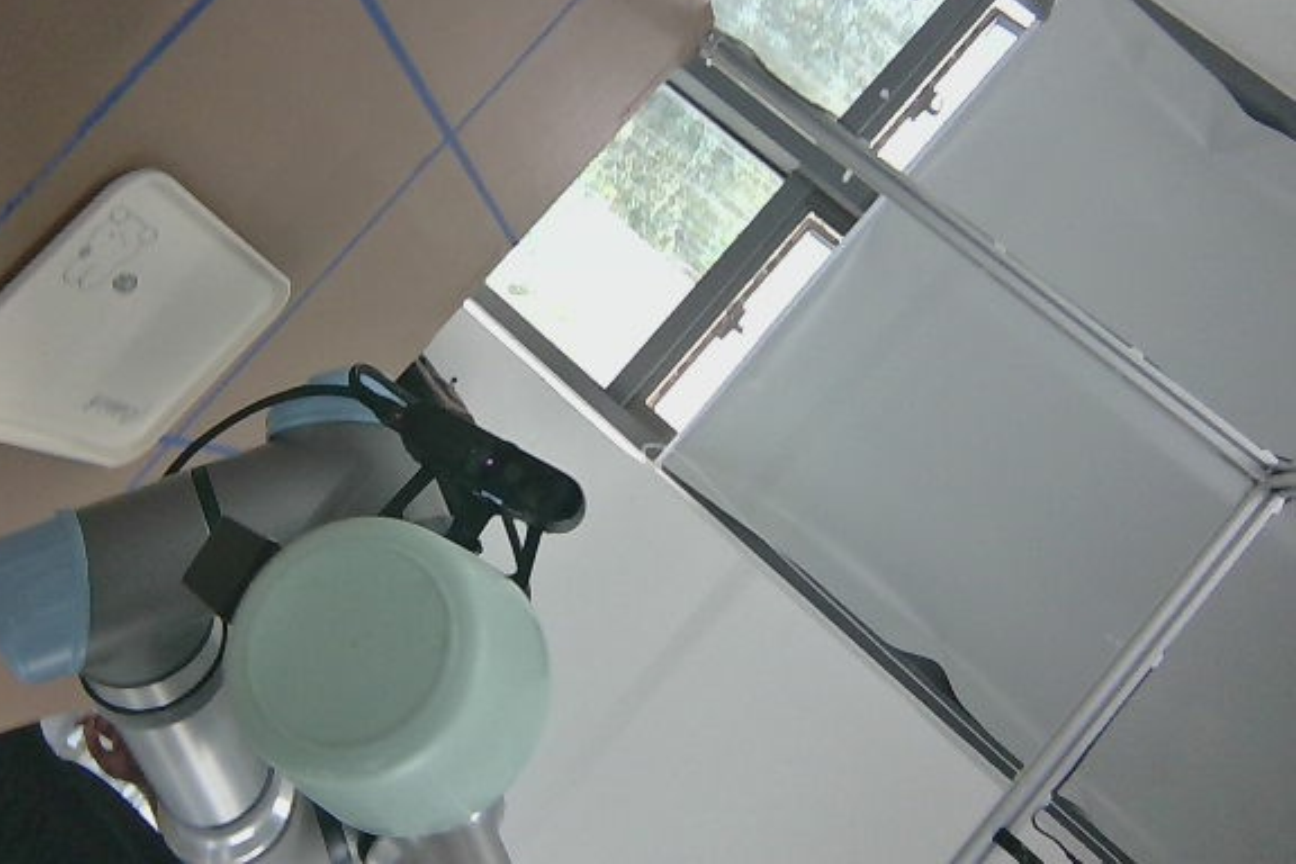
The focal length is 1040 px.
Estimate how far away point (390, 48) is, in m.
0.844
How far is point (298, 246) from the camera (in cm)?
94.7
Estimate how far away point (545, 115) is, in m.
1.190
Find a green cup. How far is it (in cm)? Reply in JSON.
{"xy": [385, 673], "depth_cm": 39.3}
